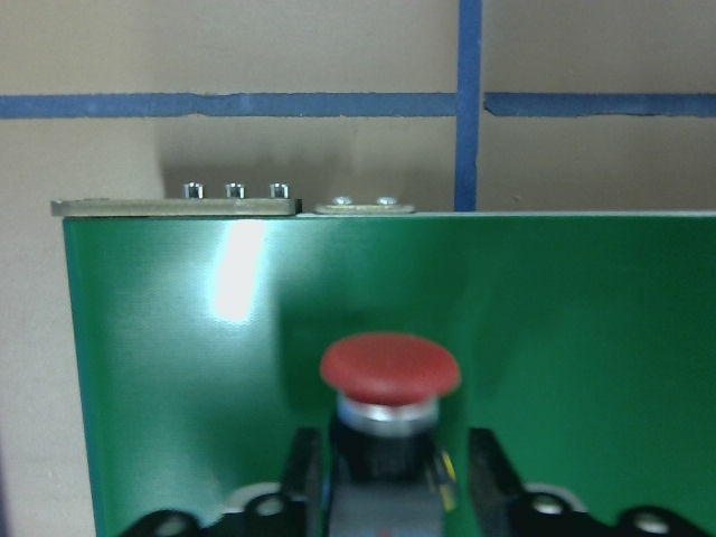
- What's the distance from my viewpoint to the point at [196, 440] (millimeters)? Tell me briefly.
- The point at [196, 440] lies at roughly 182 mm from the camera.
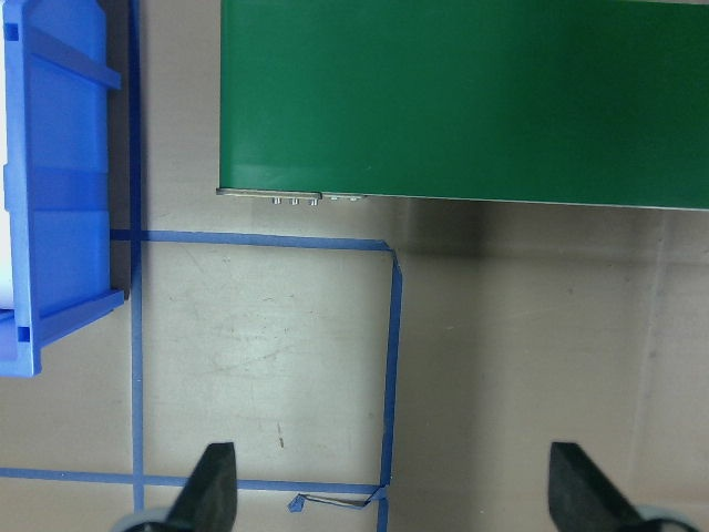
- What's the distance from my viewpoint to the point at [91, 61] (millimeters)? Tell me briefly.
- The point at [91, 61] lies at roughly 398 mm from the camera.
